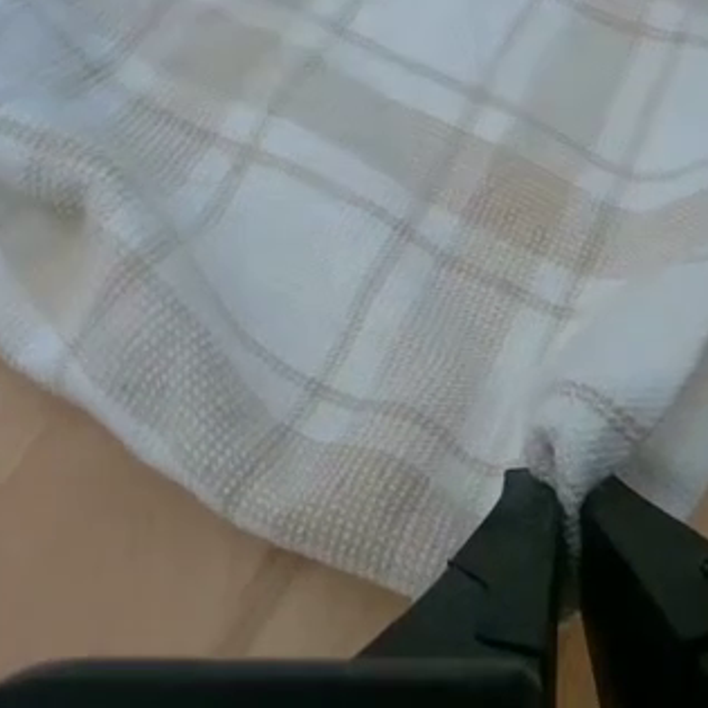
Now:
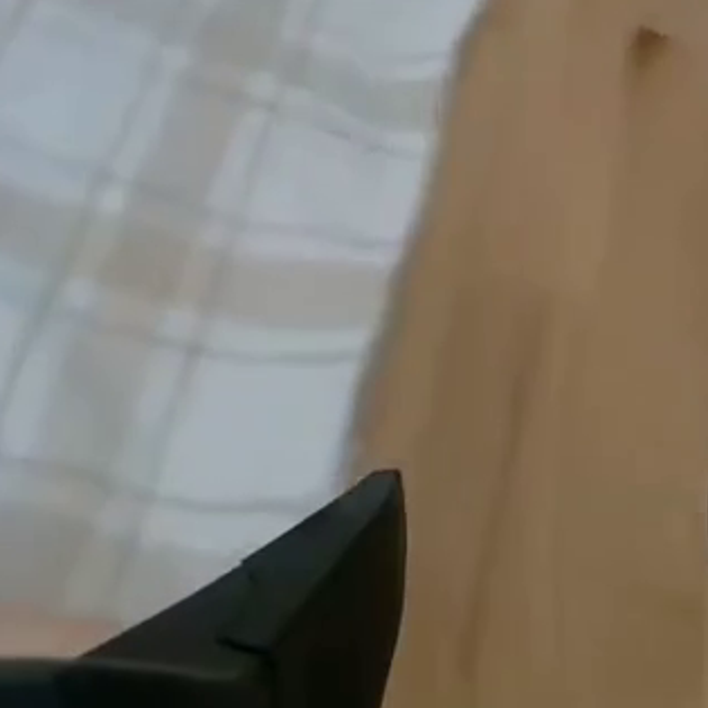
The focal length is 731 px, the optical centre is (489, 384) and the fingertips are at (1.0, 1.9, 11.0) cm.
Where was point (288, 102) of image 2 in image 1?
[696, 33]
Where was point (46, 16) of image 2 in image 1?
out of view
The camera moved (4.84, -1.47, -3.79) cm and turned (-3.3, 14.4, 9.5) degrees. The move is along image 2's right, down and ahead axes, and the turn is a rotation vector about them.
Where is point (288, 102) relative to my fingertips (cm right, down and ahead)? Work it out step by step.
In image 1: (696, 33)
Lens distortion: small
Corrected for the turn = (696, 33) rotated by (3.3, -14.4, -9.5) degrees = (448, -24)
Parallax in x = 448 − 288 = 160 px
Pixels from centre = 448 − 489 = -41 px
Depth = (focal length × move right − pixels from centre × move ahead) ÷ parallax = (731 × 4.84 − (-41) × (-3.79)) ÷ 160 = (3538.04 − 155.39) ÷ 160 = 3382.65 ÷ 160 = 21.1 cm
Right of the camera = (x − centre x) × depth ÷ focal length = (288 − 489) × 21.1 ÷ 731 = -5.8 cm
Down from the camera = (y − centre y) × depth ÷ focal length = (102 − 384) × 21.1 ÷ 731 = -8.1 cm
Offset = (right, down, depth) − fingertips = (-5.8, -8.1, 21.1) − (1.0, 1.9, 11.0) = (-6.8, -10.0, 10.1) cm
Between the fingers? no
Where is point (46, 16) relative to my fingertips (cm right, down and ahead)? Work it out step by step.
In image 1: out of view, so can't triangulate
Estimated depth ≈ 20.0 cm
Right of the camera ≈ -12.3 cm
Down from the camera ≈ -10.2 cm
Offset = (right, down, depth) − fingertips = (-12.3, -10.2, 20.0) − (1.0, 1.9, 11.0) = (-13.3, -12.1, 9.0) cm
Between the fingers? no
